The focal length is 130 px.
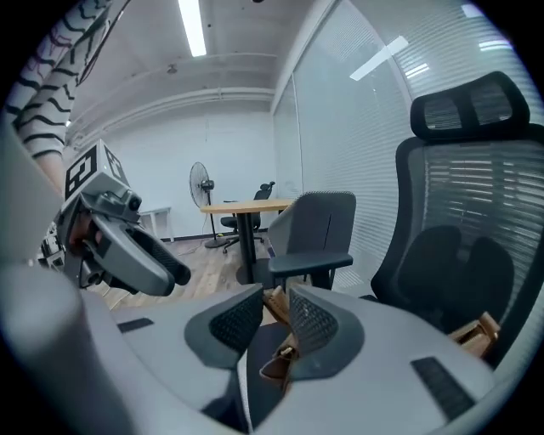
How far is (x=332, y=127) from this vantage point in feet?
2.52

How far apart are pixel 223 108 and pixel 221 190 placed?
1.85m

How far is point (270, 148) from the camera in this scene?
2.46m

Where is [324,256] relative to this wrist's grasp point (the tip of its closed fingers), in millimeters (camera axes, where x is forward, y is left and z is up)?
(242, -152, -51)

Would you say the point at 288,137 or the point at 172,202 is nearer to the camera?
the point at 288,137

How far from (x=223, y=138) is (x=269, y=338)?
9.852 feet

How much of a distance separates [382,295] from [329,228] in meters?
0.33

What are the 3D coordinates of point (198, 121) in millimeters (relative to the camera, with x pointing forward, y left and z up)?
(2112, 1614, 2124)

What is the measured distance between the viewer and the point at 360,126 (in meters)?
0.54

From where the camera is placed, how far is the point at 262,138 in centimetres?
239.9

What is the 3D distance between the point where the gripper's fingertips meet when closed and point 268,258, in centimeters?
156.1

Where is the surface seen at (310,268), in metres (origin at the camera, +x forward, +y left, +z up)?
(0.306, -0.092, -0.121)

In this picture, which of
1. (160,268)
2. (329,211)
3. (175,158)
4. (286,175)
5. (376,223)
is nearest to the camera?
(160,268)

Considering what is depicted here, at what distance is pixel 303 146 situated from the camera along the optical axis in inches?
49.36

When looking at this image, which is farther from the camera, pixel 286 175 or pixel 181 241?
pixel 181 241

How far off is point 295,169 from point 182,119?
111.07 inches

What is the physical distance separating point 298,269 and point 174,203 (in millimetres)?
2971

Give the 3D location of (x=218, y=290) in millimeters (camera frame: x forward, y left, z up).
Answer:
(1056, 511, -650)

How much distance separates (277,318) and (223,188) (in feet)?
8.67

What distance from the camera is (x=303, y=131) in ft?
3.89

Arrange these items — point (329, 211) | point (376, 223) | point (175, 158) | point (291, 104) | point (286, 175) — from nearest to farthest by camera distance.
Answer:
point (329, 211) < point (376, 223) < point (291, 104) < point (286, 175) < point (175, 158)

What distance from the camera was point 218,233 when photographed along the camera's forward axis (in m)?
2.54

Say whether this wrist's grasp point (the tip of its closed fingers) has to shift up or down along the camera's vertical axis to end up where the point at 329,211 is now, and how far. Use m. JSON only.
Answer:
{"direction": "up", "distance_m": 0.086}

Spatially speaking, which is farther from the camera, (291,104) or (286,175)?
(286,175)

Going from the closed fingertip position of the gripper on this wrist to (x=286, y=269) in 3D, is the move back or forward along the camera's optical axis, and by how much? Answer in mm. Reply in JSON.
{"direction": "forward", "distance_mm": 190}

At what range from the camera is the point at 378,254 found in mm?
548

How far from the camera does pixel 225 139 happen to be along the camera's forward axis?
2291 mm
